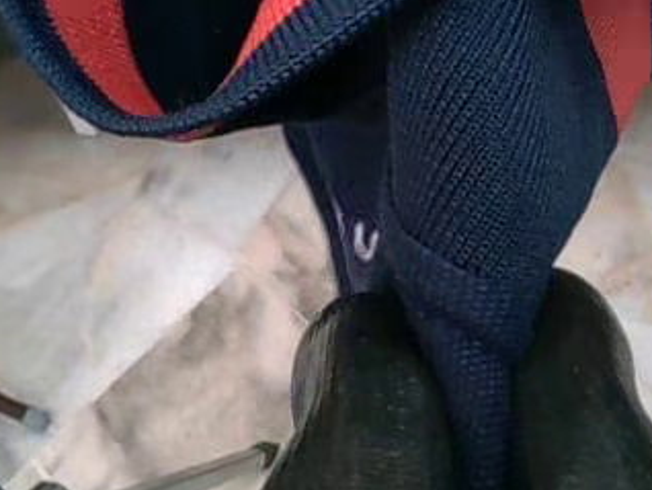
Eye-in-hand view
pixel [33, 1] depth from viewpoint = 8.6 centimeters
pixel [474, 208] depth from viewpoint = 6.8 centimeters
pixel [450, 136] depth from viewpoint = 6.8 centimeters
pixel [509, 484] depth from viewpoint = 6.4 centimeters
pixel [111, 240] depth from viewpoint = 111.2 centimeters
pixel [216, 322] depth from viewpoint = 99.1 centimeters
